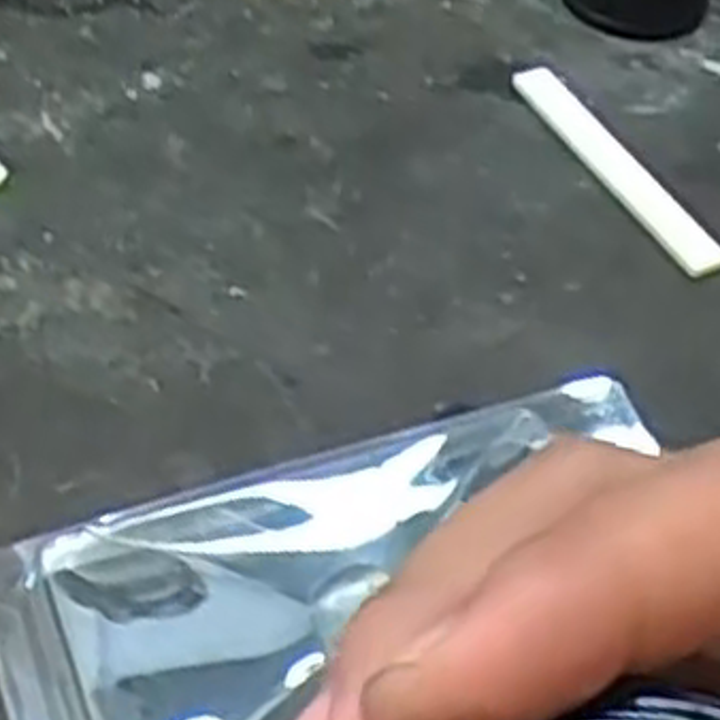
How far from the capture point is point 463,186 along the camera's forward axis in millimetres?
360

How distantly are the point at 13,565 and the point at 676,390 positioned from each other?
143 millimetres

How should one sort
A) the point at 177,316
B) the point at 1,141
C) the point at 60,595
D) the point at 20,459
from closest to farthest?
1. the point at 60,595
2. the point at 20,459
3. the point at 177,316
4. the point at 1,141

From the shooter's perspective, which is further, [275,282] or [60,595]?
[275,282]

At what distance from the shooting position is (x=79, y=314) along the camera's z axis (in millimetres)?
325

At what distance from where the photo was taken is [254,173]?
1.184 feet

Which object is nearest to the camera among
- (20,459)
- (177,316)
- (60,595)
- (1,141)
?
(60,595)

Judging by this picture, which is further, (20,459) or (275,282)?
(275,282)

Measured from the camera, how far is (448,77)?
39.3 centimetres

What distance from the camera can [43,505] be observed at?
288 millimetres

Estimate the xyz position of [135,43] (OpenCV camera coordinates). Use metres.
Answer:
(-0.060, -0.085, 0.396)

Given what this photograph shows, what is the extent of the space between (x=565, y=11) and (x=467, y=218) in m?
0.09

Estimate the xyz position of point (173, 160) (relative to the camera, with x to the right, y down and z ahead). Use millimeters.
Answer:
(-46, -49, 363)

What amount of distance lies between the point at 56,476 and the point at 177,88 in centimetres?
13.1

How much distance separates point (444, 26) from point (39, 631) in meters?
0.22

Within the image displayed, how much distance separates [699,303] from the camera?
0.34m

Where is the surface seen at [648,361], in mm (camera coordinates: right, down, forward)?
(64, 0, 321)

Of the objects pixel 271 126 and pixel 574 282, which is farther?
pixel 271 126

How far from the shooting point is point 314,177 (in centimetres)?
36.3

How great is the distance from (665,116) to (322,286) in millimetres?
110

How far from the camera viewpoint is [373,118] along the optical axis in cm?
37.8

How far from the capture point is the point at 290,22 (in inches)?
15.98

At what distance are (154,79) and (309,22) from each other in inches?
1.94
